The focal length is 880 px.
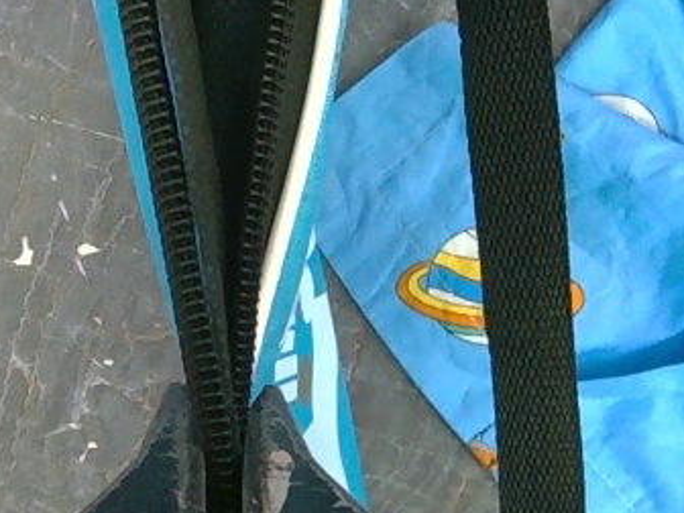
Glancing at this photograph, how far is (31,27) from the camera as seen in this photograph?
325 millimetres

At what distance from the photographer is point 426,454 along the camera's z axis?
305 millimetres

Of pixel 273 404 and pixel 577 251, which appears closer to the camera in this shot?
pixel 273 404

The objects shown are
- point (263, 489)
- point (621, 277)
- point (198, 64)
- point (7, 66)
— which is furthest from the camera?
point (7, 66)

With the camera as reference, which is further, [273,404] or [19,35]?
[19,35]

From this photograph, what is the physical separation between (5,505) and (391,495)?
0.145 m

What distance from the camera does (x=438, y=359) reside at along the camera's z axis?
0.298 meters

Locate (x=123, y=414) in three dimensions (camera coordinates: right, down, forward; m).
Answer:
(-0.081, 0.058, 0.315)

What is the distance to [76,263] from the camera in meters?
0.319

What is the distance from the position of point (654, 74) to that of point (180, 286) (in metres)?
0.226

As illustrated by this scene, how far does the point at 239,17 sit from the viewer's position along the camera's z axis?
12.5 centimetres

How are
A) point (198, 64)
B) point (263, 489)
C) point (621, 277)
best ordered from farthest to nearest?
1. point (621, 277)
2. point (198, 64)
3. point (263, 489)

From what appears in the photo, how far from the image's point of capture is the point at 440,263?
299 millimetres

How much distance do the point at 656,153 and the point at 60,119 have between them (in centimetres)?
20.5

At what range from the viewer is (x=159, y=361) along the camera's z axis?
1.036ft

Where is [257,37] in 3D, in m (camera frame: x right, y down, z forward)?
(-0.012, -0.031, 0.125)

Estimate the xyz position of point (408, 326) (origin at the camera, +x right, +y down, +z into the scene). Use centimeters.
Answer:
(2.1, 2.4, 30.0)

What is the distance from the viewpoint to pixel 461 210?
299 millimetres

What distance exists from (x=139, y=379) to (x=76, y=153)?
3.44 inches

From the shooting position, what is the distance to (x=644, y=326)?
0.288 meters

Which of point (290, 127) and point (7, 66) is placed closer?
point (290, 127)

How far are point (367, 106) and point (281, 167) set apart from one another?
0.188 m

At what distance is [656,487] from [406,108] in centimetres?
14.8
